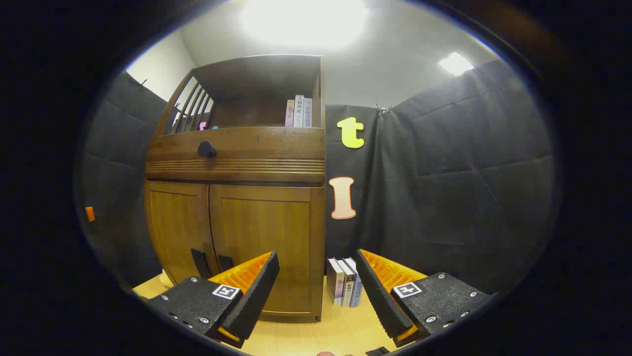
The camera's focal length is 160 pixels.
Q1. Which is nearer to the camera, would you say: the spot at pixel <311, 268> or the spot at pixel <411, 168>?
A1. the spot at pixel <311, 268>

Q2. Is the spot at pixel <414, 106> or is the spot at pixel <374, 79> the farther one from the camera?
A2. the spot at pixel <374, 79>

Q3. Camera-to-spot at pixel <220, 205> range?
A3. 31.3 centimetres

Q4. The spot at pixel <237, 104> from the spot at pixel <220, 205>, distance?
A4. 70.5 centimetres

